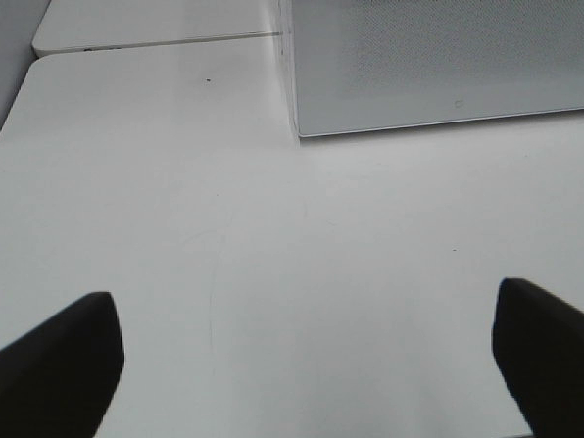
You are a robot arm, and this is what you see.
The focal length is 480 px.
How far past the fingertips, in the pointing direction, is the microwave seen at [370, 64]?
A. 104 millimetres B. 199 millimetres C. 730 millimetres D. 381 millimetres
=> D.
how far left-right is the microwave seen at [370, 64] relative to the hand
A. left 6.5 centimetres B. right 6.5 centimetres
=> B.
